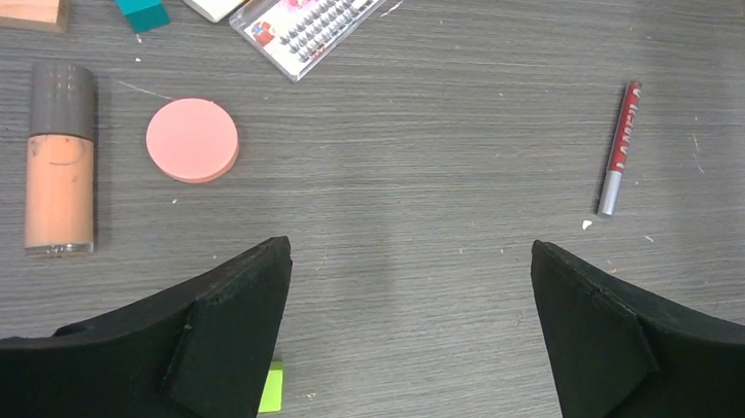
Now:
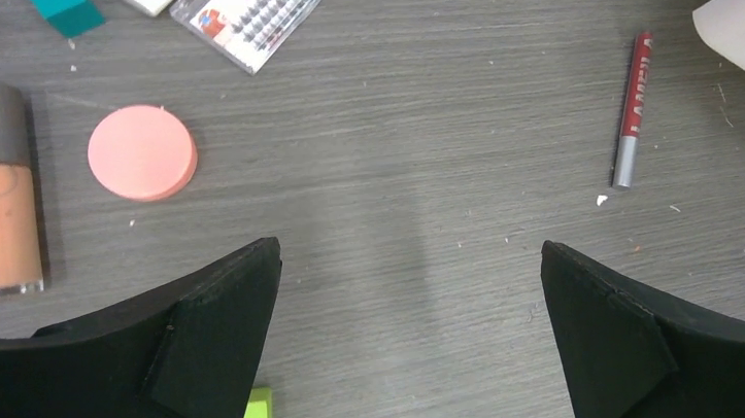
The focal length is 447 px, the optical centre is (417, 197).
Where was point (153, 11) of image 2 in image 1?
[215, 18]
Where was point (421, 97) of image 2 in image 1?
[439, 118]
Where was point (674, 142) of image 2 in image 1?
[652, 181]
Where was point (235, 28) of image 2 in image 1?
[283, 40]
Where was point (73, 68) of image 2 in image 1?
[138, 59]
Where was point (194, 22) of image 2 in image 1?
[248, 31]
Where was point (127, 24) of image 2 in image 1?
[189, 26]
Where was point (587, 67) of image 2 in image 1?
[583, 108]
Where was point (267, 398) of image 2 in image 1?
[281, 370]
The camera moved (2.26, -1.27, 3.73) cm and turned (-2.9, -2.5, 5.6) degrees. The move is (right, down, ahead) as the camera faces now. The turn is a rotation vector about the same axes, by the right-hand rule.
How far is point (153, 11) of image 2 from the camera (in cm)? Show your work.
Same point in image 1: (215, 18)
Lens distortion: small
Without the rotation = (215, 18) rotated by (2.9, 2.5, -5.6) degrees = (217, 15)
Disparity in x = 217 - 153 = 64 px
Pixels from centre = 217 - 417 = -200 px
Depth = (focal length × move right - pixels from centre × move ahead) / disparity = (447 × 2.26 - (-200) × 3.73) / 64 = (1010.22 - (-746)) / 64 = 1756.22 / 64 = 27.4 cm
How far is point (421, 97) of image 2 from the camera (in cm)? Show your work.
Same point in image 1: (439, 118)
Lens distortion: small
Without the rotation = (439, 118) rotated by (2.9, 2.5, -5.6) degrees = (450, 91)
Disparity in x = 450 - 421 = 29 px
Pixels from centre = 450 - 417 = 33 px
Depth = (focal length × move right - pixels from centre × move ahead) / disparity = (447 × 2.26 - 33 × 3.73) / 29 = (1010.22 - 123.09) / 29 = 887.13 / 29 = 30.6 cm
